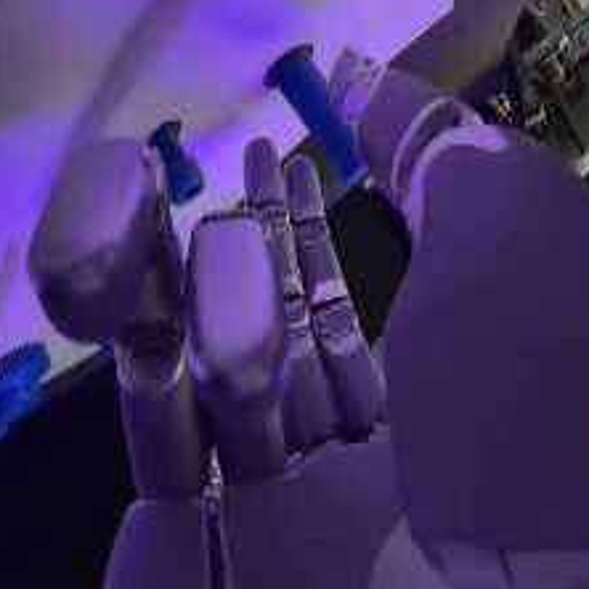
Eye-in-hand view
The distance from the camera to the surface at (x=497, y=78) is 46.6 cm.
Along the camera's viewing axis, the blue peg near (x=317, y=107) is 12.0 cm out.
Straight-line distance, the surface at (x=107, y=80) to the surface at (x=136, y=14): 1.8 cm.
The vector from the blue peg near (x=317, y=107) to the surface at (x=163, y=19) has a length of 6.0 cm.
